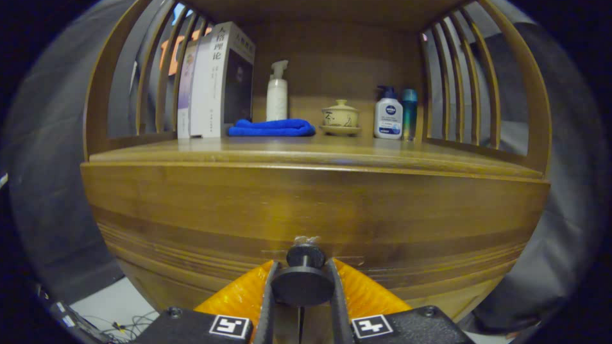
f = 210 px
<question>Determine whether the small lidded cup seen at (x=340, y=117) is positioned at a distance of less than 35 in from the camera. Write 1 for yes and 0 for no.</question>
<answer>1</answer>
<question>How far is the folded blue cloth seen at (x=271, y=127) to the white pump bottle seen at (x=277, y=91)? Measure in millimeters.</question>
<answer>134 mm.</answer>
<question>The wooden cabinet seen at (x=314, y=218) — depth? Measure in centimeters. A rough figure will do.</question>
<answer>13 cm.</answer>
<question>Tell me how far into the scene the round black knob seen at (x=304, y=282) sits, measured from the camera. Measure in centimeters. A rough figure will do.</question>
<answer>10 cm.</answer>
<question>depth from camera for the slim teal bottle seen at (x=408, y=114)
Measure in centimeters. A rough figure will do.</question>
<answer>42 cm.</answer>
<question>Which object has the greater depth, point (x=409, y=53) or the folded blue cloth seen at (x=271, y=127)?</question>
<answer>Point (x=409, y=53).</answer>
